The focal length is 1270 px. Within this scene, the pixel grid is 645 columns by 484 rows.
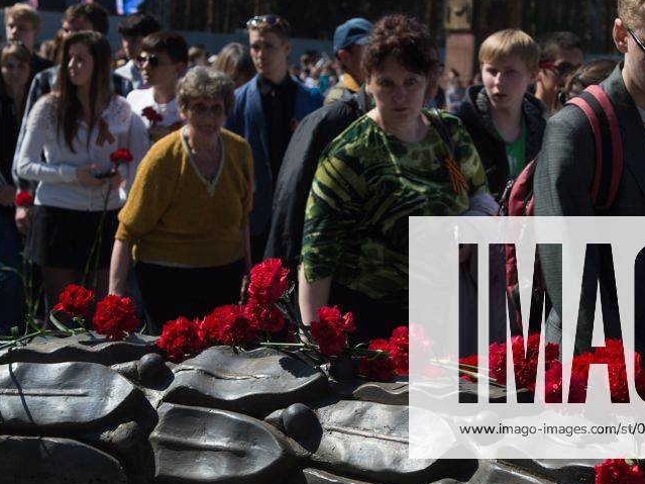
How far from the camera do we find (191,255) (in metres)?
4.49

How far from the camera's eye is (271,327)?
2329 millimetres

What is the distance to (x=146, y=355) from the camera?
7.38 feet

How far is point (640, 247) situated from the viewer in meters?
2.38

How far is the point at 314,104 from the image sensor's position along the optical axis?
579 centimetres

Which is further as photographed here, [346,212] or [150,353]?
[346,212]

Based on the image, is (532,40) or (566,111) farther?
(532,40)

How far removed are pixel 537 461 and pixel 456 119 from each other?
5.60 feet

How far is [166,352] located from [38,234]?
3.04 metres

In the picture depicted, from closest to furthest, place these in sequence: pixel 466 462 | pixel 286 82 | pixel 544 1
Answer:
pixel 466 462, pixel 286 82, pixel 544 1

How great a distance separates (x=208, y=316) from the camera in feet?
7.71

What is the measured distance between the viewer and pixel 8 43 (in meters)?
6.38

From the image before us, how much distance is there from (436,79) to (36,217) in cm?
239

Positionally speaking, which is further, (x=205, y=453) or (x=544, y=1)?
(x=544, y=1)

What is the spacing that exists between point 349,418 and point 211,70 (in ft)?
9.16

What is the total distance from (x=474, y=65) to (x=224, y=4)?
3193cm

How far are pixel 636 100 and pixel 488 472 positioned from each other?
87cm

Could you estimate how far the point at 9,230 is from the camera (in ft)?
20.1

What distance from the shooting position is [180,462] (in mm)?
2104

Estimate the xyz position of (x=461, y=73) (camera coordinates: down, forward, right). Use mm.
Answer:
(-2374, 17870, 1961)

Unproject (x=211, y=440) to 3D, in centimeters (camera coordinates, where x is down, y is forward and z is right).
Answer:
(33, 209, -18)

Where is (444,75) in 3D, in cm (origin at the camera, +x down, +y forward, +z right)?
(-251, 1915, 184)

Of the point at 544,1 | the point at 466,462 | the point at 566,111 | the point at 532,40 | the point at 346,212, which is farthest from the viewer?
the point at 544,1
